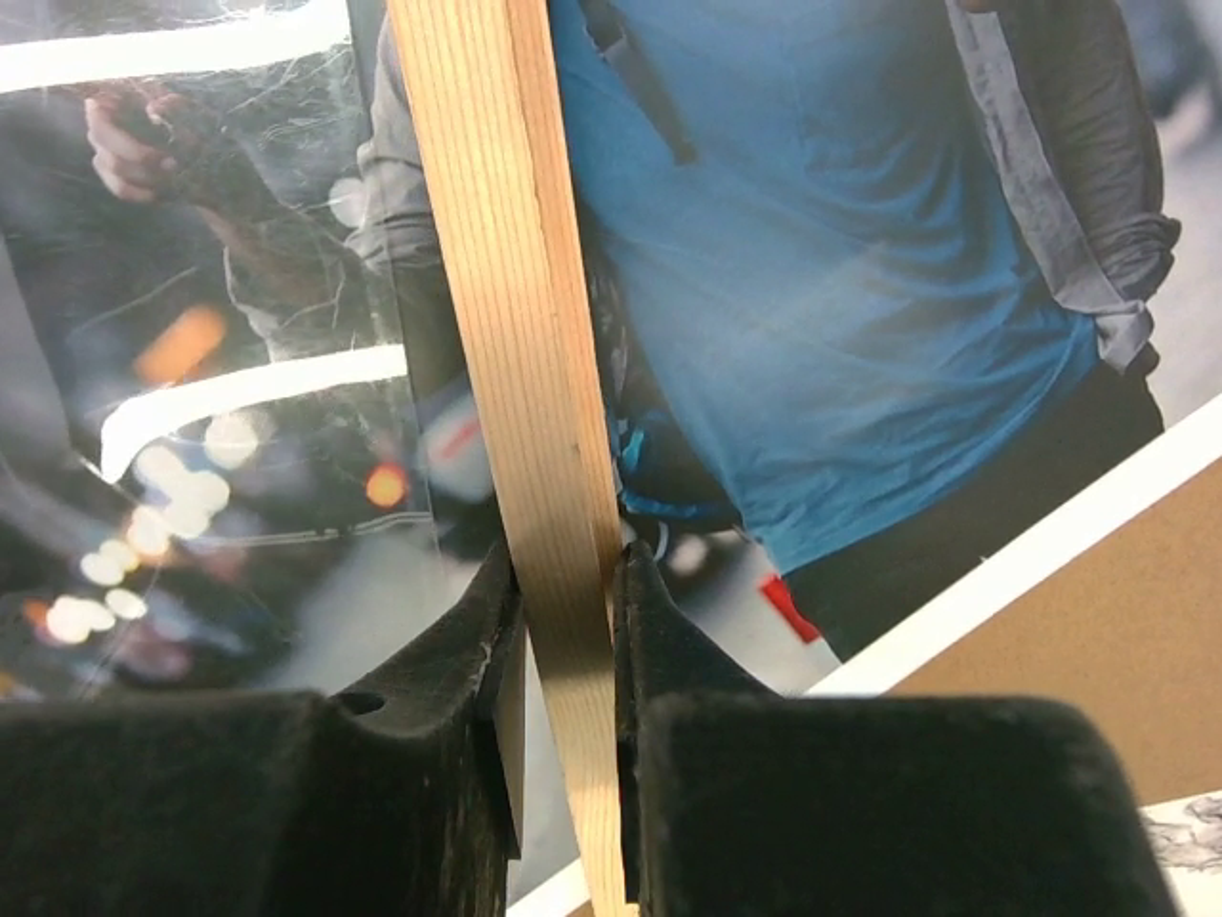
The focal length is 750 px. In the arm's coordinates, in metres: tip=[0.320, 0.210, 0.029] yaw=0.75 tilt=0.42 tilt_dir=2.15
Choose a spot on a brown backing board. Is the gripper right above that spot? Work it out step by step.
Brown backing board: pixel (1117, 635)
Where the gripper would land: (587, 561)
Offset right in the picture ≈ 0.135 m
Offset up in the picture ≈ -0.042 m
Picture right, in the arm's axes = (cos(yaw), sin(yaw)) = (cos(0.75), sin(0.75)) = (0.732, 0.682)
Picture up, in the arm's axes = (-sin(yaw), cos(yaw)) = (-0.682, 0.732)
Move = offset right * picture right + offset up * picture up = 0.135 * (0.732, 0.682) + (-0.042) * (-0.682, 0.732) = (0.127, 0.061) m
Goal = tip + move = (0.320, 0.210) + (0.127, 0.061) = (0.447, 0.271) m
Length of the move = sqrt(0.127^2 + 0.061^2) = 0.141 m
Lined up (within 0.02 m)? 0.141 >= 0.02, so no
